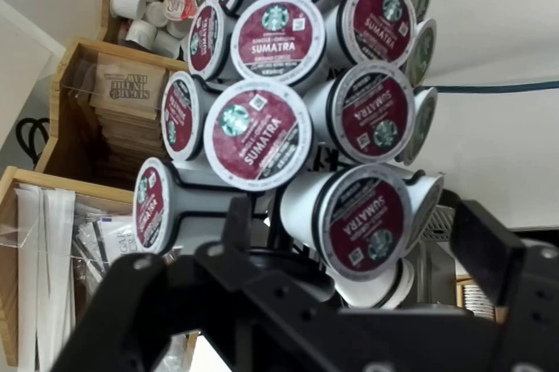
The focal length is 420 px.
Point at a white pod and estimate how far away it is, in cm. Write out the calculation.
Location: (345, 207)
Opposite edges: (339, 171), (355, 280)
Size in pixels = sqrt((355 - 339)**2 + (280 - 171)**2) = 110 px
Real size ~ 4.7 cm
Depth = focal length * real size / size in pixels = 420 * 4.7 / 110 = 17.9 cm
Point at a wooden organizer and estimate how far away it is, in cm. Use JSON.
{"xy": [100, 197], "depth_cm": 33.1}
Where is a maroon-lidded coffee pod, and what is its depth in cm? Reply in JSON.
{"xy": [370, 21], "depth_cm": 19.6}
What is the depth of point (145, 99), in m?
0.393
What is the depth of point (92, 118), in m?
0.409
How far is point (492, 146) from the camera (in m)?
0.645
